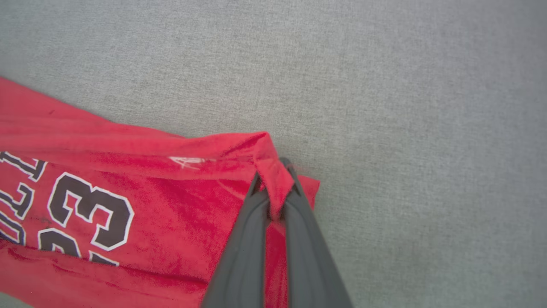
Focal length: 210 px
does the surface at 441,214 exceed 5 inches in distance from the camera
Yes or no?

Yes.

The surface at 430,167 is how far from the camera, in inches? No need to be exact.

Roughly 6 inches.

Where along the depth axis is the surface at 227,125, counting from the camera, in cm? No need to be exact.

Roughly 17 centimeters.

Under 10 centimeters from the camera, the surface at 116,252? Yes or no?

No.

